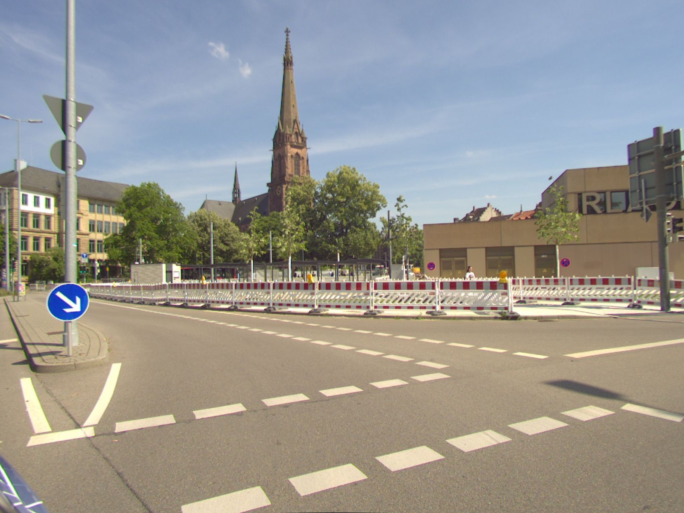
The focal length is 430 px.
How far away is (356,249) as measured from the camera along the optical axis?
74284 millimetres

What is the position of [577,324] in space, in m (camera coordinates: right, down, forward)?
(5.86, 1.65, 10.68)

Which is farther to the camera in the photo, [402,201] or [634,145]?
[402,201]

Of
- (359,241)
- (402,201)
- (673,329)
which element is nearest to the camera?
(673,329)

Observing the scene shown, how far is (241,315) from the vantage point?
14.9 metres

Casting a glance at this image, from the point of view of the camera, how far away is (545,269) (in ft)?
91.0

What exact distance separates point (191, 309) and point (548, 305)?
14766mm

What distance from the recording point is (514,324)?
11.1m

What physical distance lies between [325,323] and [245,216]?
58.2ft

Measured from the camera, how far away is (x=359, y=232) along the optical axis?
7633 cm

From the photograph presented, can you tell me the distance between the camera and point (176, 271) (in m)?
42.6

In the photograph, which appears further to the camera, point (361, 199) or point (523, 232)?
point (361, 199)

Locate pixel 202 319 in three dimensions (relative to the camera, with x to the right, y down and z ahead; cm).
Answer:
(-443, 195, 1351)

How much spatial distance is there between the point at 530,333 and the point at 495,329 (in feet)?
2.69

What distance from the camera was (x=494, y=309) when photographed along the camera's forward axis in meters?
13.0

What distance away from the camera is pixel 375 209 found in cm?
7646

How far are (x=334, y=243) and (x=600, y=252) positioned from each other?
52.8 meters

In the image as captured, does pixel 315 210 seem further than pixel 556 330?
Yes

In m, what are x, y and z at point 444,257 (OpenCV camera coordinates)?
(7.08, 0.05, 29.45)

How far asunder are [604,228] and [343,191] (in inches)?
2034

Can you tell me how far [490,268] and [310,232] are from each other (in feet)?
163

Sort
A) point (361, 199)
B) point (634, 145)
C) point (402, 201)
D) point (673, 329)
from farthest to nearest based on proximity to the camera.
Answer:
point (361, 199) > point (402, 201) > point (634, 145) > point (673, 329)

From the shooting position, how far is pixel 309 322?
12141 millimetres
